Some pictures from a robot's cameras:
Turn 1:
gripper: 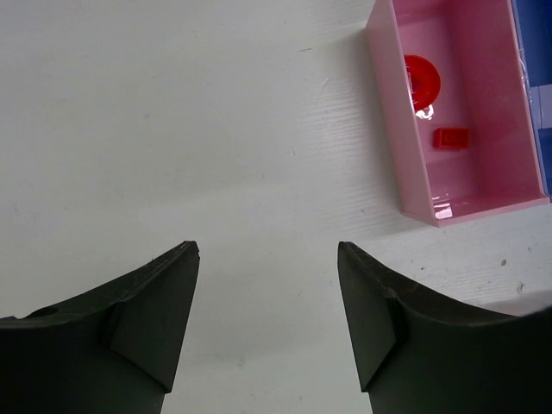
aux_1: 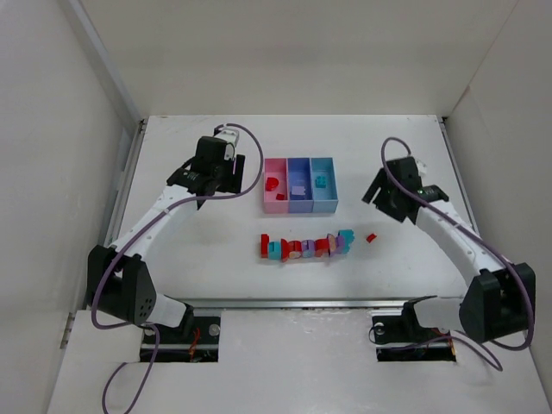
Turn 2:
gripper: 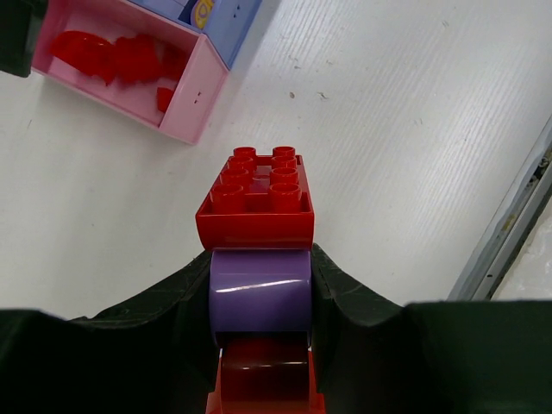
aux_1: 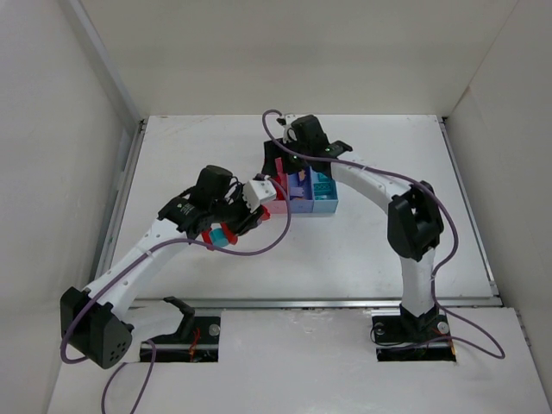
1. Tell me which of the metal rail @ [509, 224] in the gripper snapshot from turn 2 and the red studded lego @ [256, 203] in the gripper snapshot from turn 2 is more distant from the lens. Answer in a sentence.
Looking at the metal rail @ [509, 224] in the gripper snapshot from turn 2 and the red studded lego @ [256, 203] in the gripper snapshot from turn 2, the one further back is the metal rail.
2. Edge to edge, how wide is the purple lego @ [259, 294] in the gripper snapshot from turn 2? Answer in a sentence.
The purple lego @ [259, 294] in the gripper snapshot from turn 2 is approximately 31 millimetres in width.
